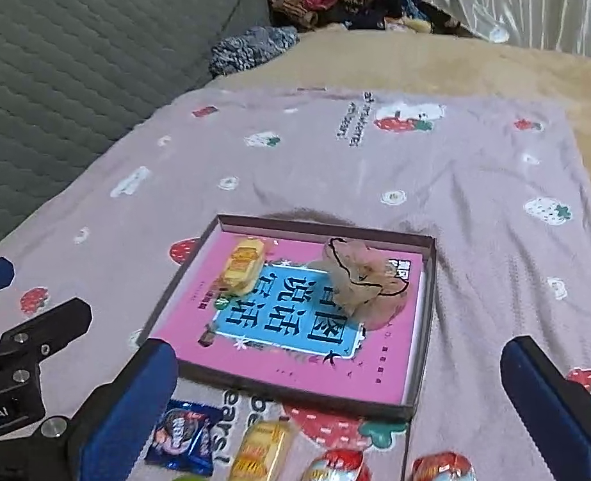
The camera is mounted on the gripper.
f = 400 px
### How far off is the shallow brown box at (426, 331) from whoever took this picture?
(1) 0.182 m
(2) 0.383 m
2

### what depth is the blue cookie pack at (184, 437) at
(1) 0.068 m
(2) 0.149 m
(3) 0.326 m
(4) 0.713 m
3

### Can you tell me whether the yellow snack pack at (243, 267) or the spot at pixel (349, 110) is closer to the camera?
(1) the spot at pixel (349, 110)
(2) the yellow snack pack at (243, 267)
2

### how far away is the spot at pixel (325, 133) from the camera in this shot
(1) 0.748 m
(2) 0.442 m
1

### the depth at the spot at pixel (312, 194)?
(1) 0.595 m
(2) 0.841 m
1

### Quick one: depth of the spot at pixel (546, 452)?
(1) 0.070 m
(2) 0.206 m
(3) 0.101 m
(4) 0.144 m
1

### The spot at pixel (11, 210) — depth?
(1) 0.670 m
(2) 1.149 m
1

